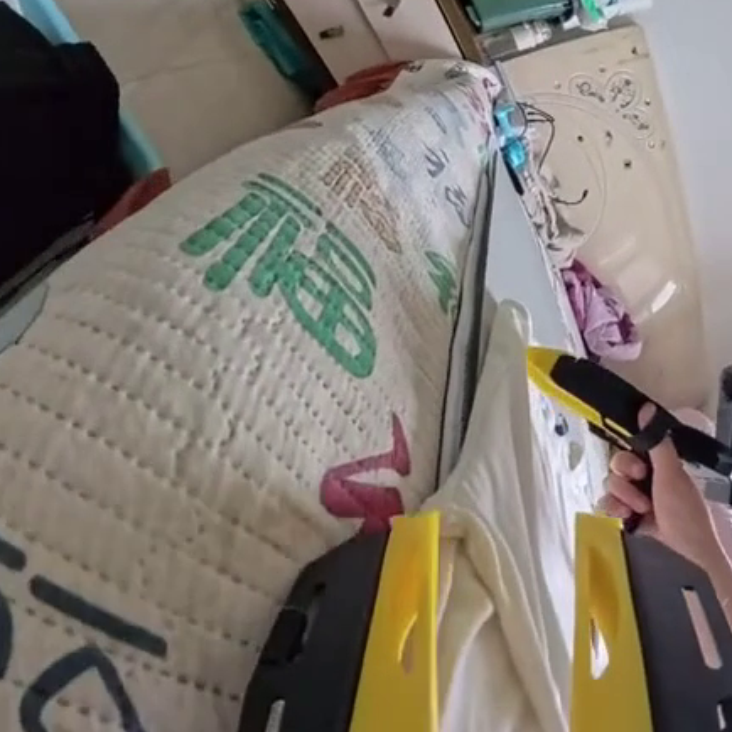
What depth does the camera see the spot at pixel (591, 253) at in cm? Roughly 193.2 cm from the viewpoint.
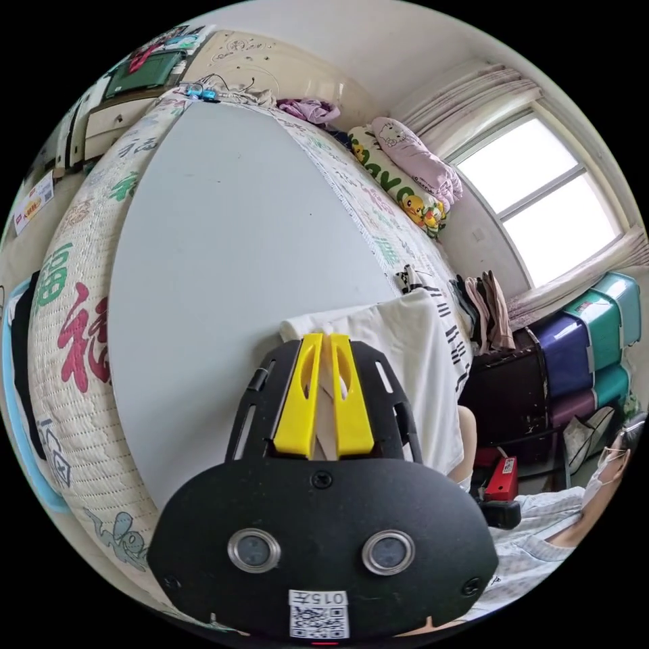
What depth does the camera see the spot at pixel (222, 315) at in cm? Roughly 17.3 cm from the viewpoint.
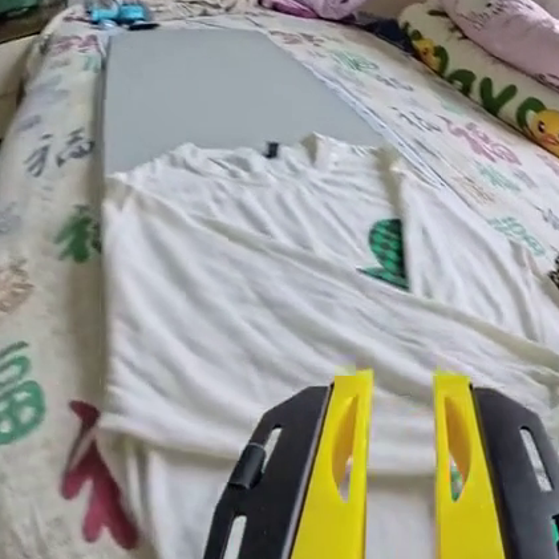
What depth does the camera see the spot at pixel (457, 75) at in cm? Roughly 124.9 cm from the viewpoint.
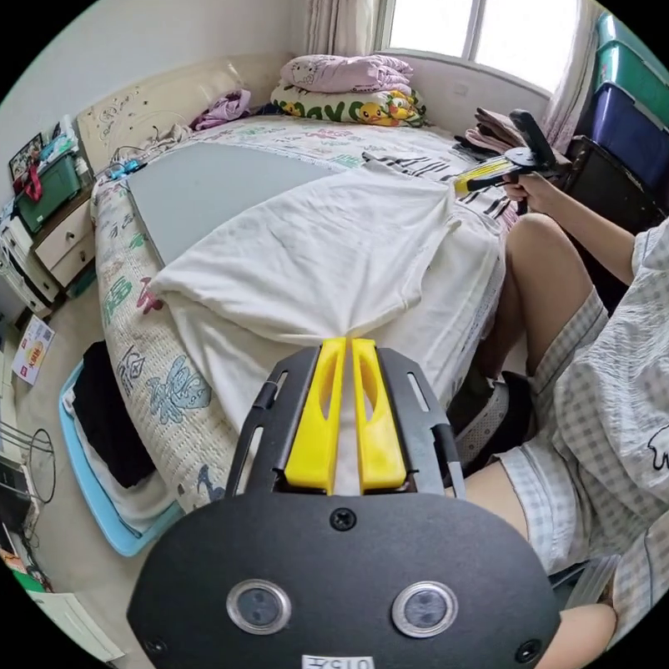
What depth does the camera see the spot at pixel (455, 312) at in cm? Roughly 29.2 cm from the viewpoint.
